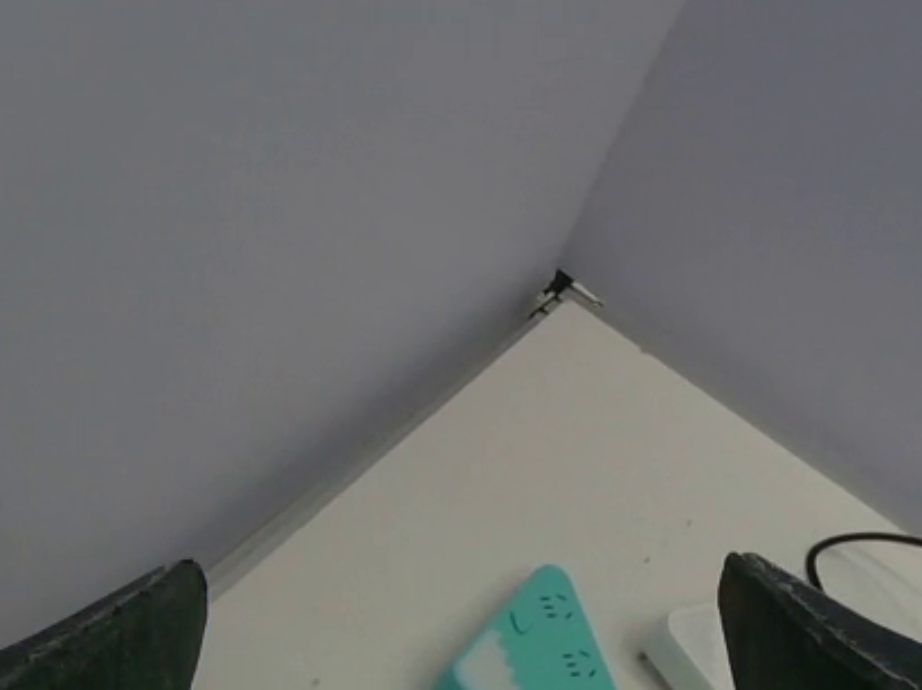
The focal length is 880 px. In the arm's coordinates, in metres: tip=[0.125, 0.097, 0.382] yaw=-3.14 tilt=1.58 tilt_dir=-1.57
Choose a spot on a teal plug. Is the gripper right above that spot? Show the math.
Teal plug: pixel (531, 688)
Going straight down, the gripper lands: below the picture
Gap right in the picture ≈ 0.135 m
Gap up in the picture ≈ 0.155 m
Picture right, in the arm's axes = (cos(yaw), sin(yaw)) = (cos(-3.14), sin(-3.14)) = (-1.000, -0.002)
Picture up, in the arm's axes = (-sin(yaw), cos(yaw)) = (0.002, -1.000)
Move = gap right * picture right + gap up * picture up = 0.135 * (-1.000, -0.002) + 0.155 * (0.002, -1.000) = (-0.135, -0.155) m
New position = tip + move = (0.125, 0.097) + (-0.135, -0.155) = (-0.010, -0.058) m
Distance to move = sqrt((-0.135)^2 + (-0.155)^2) = 0.206 m
Lined up (within 0.02 m)? 0.206 >= 0.02, so no
